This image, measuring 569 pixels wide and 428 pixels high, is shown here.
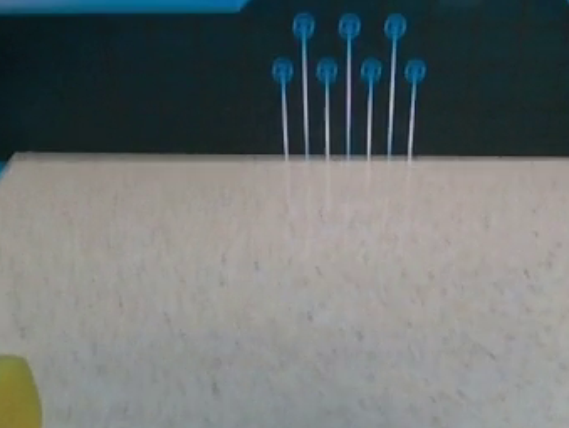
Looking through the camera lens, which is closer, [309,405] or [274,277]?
[309,405]

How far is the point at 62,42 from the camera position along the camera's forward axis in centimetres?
54.1

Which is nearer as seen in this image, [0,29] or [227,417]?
[227,417]

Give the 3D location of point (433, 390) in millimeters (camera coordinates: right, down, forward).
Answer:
(88, 103, 388)

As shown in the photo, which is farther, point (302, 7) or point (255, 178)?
point (255, 178)

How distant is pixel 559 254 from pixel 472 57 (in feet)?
0.565

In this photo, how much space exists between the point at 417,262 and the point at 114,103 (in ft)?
0.956

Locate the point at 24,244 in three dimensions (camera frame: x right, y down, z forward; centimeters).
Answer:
(-19.3, 2.1, 51.2)

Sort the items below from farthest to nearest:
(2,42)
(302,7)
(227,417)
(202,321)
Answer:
(2,42)
(302,7)
(202,321)
(227,417)

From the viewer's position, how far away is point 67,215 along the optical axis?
1.760ft

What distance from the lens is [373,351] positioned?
1.354 ft

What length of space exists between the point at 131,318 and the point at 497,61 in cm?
34.3

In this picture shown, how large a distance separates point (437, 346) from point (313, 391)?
84 millimetres

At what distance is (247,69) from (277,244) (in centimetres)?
15.1

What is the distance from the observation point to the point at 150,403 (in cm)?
39.5

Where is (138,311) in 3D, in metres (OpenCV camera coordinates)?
(-0.096, 0.064, 0.452)

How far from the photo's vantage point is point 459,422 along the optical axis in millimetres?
370

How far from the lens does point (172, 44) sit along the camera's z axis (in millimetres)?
534

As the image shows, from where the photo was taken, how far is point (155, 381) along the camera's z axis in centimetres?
40.6

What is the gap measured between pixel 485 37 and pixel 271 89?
18.3 centimetres

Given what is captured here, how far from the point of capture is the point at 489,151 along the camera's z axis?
56.9 centimetres

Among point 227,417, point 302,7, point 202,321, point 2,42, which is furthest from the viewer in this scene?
point 2,42

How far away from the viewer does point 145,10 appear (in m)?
0.519
